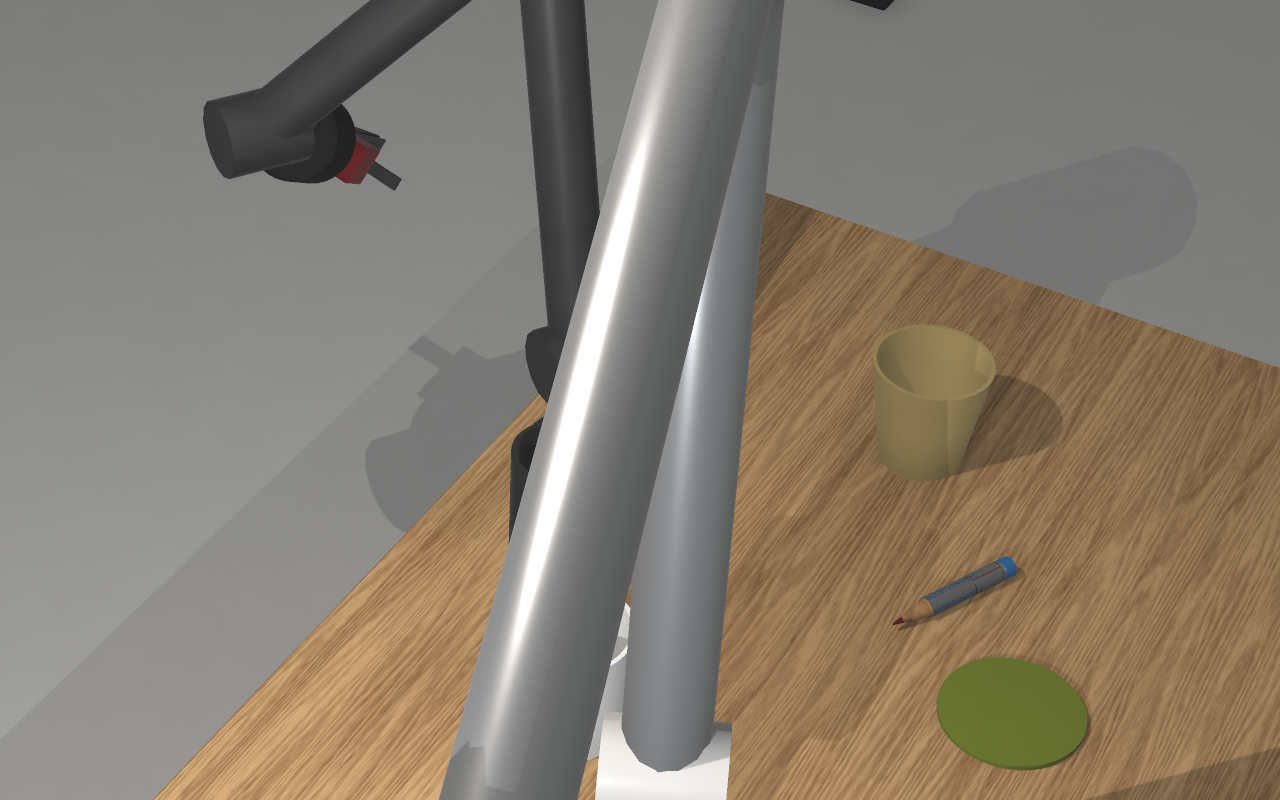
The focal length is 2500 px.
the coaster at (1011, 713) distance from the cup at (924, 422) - 0.24 m.
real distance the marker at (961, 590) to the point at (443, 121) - 1.77 m.
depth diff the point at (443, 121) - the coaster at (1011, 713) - 1.70 m.
